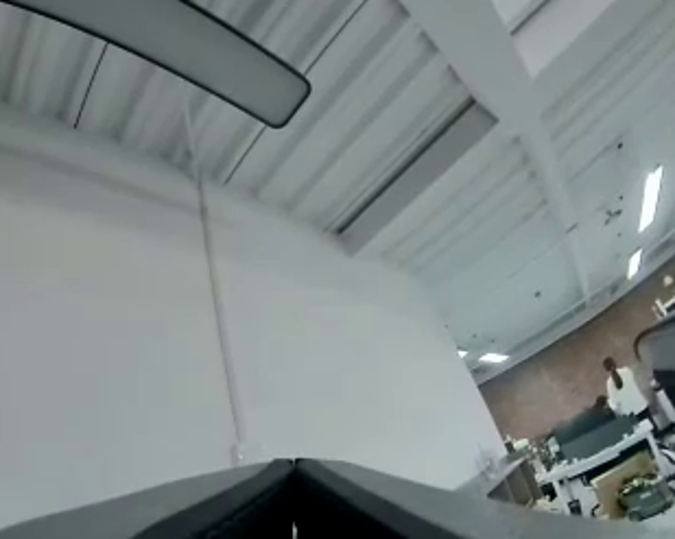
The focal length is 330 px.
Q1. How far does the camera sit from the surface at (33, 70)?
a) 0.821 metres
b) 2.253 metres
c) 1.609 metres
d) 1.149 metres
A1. a)

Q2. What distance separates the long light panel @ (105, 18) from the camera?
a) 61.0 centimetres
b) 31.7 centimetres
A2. a)

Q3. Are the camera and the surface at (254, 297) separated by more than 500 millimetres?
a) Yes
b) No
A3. a)

